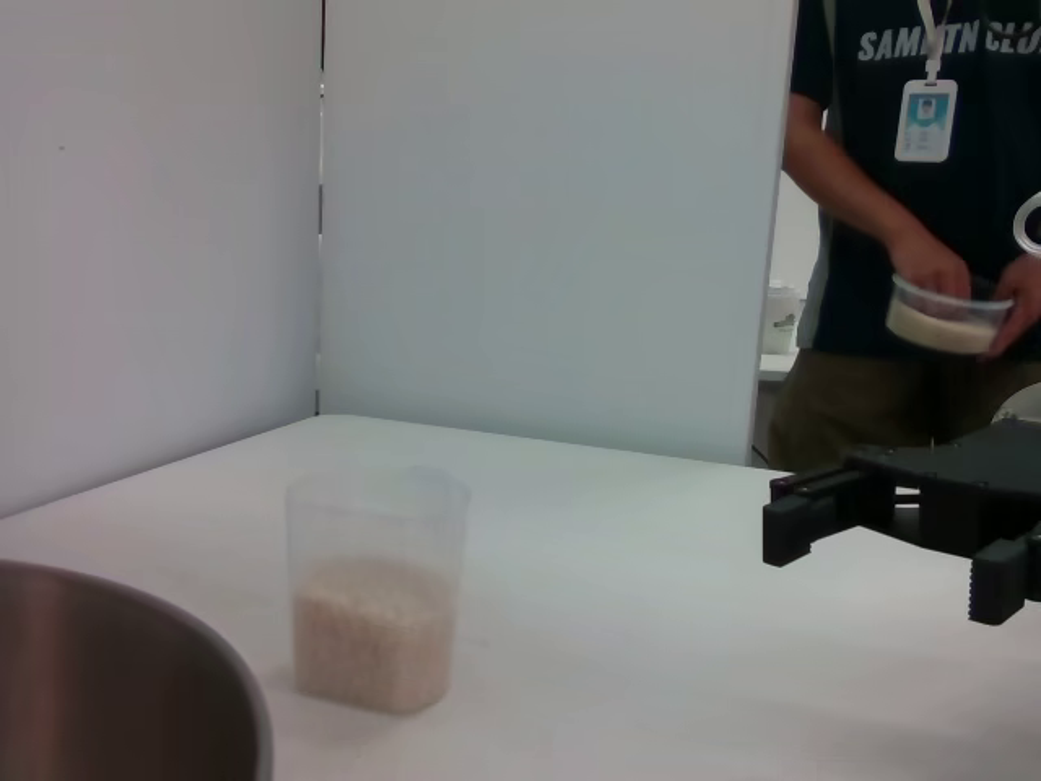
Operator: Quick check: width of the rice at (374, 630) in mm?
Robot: 60 millimeters
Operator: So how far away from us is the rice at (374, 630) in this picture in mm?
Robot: 362 millimeters
